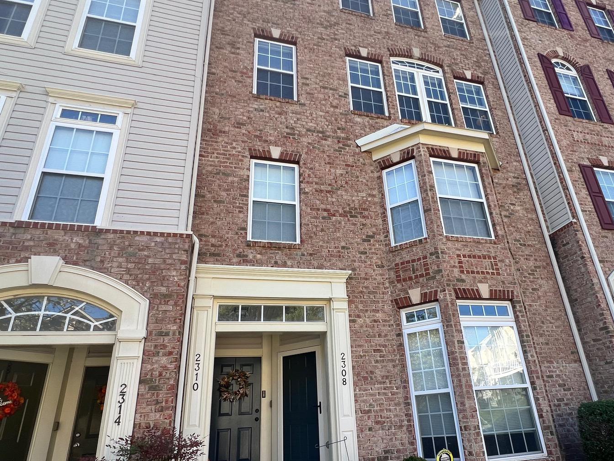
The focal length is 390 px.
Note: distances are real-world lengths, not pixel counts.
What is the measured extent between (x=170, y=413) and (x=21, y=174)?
424 centimetres

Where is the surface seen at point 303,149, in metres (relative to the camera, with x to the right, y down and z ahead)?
(-0.04, -1.66, 8.48)

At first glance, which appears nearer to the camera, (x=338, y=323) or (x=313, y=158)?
(x=338, y=323)

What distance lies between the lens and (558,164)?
9.05m

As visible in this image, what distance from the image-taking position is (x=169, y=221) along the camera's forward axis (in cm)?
645

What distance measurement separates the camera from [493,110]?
10.4 meters

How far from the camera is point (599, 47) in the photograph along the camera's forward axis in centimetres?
1202

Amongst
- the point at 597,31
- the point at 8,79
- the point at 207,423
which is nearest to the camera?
the point at 207,423

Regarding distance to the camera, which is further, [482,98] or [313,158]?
[482,98]

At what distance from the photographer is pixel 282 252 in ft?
23.9

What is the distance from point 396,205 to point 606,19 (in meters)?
11.6

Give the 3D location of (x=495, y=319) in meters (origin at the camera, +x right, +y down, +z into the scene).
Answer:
(3.41, 1.61, 6.71)

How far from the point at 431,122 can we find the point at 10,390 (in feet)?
30.9

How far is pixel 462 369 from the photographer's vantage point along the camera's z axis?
19.7 ft

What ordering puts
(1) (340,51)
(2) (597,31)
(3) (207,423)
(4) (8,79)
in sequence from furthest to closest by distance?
(2) (597,31) > (1) (340,51) > (4) (8,79) > (3) (207,423)

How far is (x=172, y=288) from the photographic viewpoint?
5870mm

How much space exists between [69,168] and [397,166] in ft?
19.4

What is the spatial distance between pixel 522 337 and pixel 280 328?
431cm

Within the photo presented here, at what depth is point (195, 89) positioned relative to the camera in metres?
7.82

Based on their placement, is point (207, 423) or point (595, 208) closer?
point (207, 423)

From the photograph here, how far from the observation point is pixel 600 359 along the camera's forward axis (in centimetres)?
709

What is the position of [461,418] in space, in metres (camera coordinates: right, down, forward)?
(2.45, 2.97, 5.79)

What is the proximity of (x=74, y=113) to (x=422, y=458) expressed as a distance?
768cm
